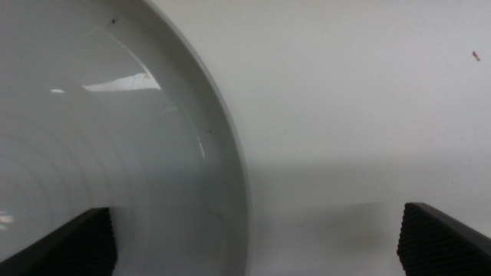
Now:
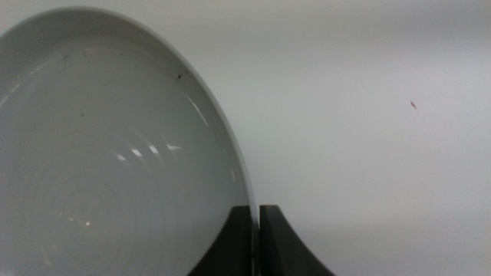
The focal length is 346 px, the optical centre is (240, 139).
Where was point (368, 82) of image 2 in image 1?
[409, 15]
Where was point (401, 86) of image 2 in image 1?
[458, 24]
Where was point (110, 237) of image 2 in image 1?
out of view
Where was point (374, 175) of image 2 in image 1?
[406, 161]
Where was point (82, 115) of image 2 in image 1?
out of view
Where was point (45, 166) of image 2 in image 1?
out of view
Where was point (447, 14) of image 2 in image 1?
out of view
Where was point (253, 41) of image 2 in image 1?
out of view
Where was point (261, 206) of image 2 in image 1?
on the gripper
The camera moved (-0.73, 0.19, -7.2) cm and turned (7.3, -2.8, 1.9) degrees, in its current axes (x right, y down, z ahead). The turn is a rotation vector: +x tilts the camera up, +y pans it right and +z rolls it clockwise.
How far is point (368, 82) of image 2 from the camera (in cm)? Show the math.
Same point in image 1: (409, 15)
Lens distortion: small
Corrected for the turn = (409, 15) rotated by (-7.3, 2.8, -1.9) degrees = (420, 55)
Disparity in x = 420 - 368 = 52 px
Pixels from centre = 420 - 240 = 180 px
Depth = (focal length · move right - pixels from centre · move ahead) / disparity = (346 · (-0.73) - 180 · (-7.2)) / 52 = (-252.58 - (-1296)) / 52 = 1043.42 / 52 = 20.1 cm
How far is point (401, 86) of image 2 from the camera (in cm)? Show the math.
Same point in image 1: (458, 24)
Lens distortion: small
Corrected for the turn = (458, 24) rotated by (-7.3, 2.8, -1.9) degrees = (471, 61)
Disparity in x = 471 - 401 = 70 px
Pixels from centre = 471 - 240 = 231 px
Depth = (focal length · move right - pixels from centre · move ahead) / disparity = (346 · (-0.73) - 231 · (-7.2)) / 70 = (-252.58 - (-1663.2)) / 70 = 1410.62 / 70 = 20.2 cm
